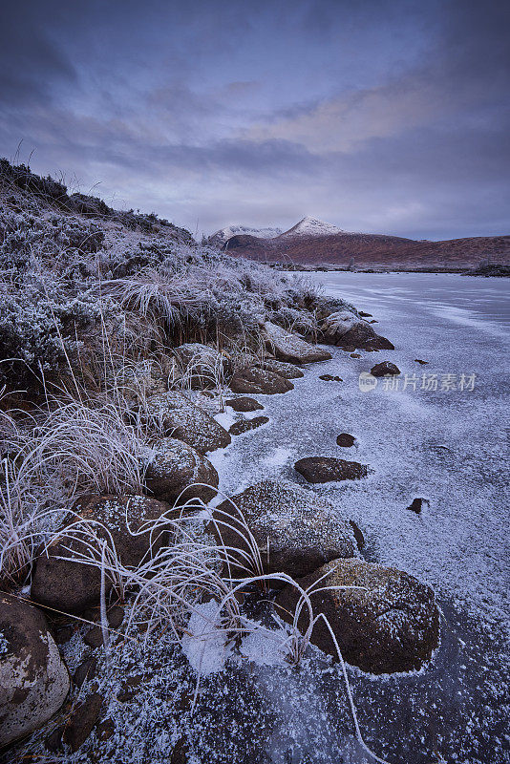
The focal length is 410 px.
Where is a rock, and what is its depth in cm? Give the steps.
Position in the image: (370, 616)
Endpoints: (286, 587), (436, 639)
Span in the image = √((436 − 286)² + (639 − 587)²) = 159 px
Physical span ≈ 48.0 cm
Distance from the camera = focal length × physical span / span in the image = 410 × 48.0 / 159 = 123.8 cm
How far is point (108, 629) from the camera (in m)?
1.245
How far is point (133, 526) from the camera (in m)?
1.449
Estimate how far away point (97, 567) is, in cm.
133.4
